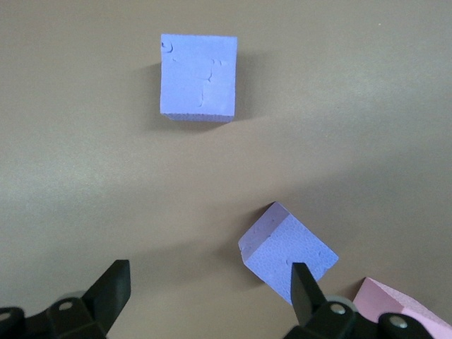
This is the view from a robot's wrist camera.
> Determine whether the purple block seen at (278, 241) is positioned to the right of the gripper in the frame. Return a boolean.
true
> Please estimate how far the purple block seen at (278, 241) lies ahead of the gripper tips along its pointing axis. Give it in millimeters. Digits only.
63
